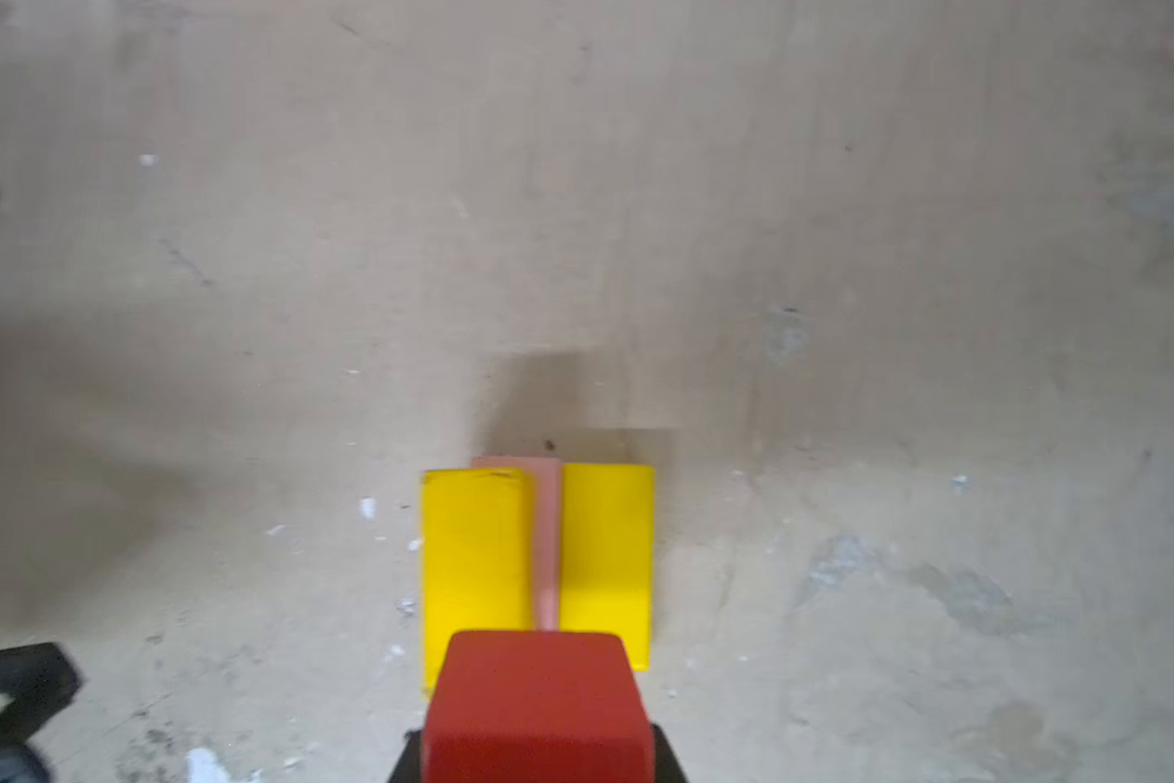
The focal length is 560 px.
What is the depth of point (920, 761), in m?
0.17
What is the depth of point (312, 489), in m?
0.21
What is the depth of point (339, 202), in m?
0.21
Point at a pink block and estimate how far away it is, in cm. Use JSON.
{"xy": [549, 558], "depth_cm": 17.3}
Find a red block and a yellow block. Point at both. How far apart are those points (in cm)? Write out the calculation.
Red block: at (537, 775), depth: about 7.2 cm
Yellow block: at (609, 493), depth: about 17.3 cm
Difference across the image: about 3.6 cm
Depth difference = 17.3 - 7.2 = 10.1 cm
Straight-line distance = sqrt(difference across the image^2 + depth difference^2) = sqrt(3.6^2 + 10.1^2) = 10.7 cm
